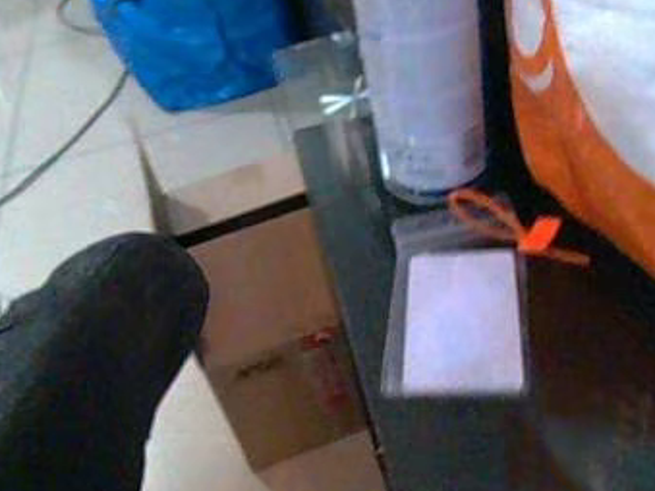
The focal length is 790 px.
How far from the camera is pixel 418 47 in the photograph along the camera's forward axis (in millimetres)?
354

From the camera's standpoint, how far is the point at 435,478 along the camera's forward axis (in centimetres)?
30.4

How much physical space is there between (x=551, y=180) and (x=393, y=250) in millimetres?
86

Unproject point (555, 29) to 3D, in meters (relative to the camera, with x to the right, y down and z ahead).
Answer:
(0.085, -0.080, 0.287)

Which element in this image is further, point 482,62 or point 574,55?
point 482,62

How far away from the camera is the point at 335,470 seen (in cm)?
92.4

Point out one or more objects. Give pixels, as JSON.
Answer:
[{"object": "cardboard box", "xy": [271, 314]}, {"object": "clear tagged card holder", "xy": [458, 317]}]

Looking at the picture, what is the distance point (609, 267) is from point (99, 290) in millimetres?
311

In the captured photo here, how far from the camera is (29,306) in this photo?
7.8cm

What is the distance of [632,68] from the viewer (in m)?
0.259

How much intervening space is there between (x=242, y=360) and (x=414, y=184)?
0.453 m

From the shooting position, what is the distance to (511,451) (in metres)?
0.304

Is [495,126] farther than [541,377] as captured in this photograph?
Yes

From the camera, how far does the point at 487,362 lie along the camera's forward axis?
32.8 centimetres

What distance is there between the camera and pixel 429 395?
32.7 centimetres

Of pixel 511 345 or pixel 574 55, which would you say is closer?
pixel 574 55

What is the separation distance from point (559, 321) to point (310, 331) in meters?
0.494

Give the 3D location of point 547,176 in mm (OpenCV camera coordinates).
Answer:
(99, -31, 350)
